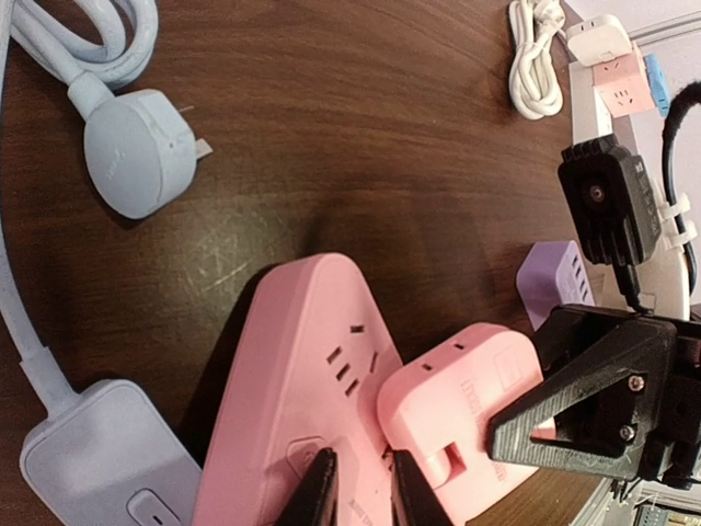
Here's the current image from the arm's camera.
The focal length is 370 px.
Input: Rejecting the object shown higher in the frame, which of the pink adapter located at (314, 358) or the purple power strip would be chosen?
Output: The pink adapter
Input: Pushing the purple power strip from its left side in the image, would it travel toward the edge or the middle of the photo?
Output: The edge
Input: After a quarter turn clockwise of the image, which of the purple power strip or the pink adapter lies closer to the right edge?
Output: The purple power strip
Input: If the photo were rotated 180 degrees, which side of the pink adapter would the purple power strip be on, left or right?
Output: Left
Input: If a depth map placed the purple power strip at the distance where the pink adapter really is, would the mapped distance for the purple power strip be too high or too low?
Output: Too low
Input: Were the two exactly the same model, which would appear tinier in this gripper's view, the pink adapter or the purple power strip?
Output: The purple power strip
